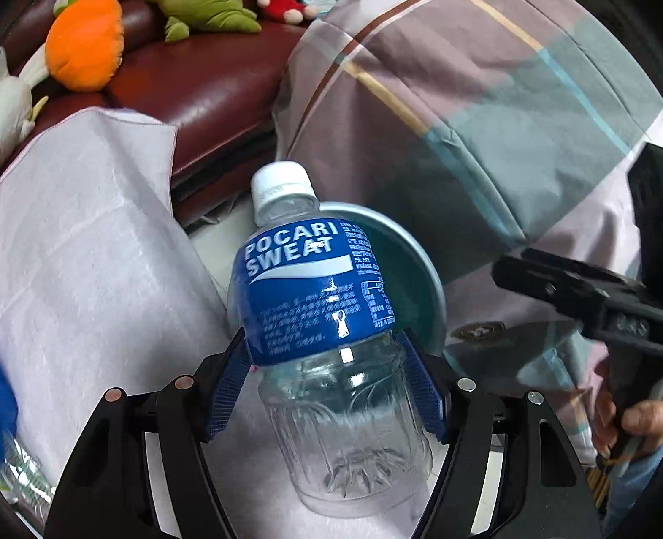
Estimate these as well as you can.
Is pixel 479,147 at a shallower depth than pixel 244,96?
yep
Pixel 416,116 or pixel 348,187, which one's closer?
pixel 416,116
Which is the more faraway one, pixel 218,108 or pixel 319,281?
pixel 218,108
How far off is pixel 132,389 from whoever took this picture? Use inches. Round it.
5 inches
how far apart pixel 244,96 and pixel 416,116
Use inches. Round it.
13 inches
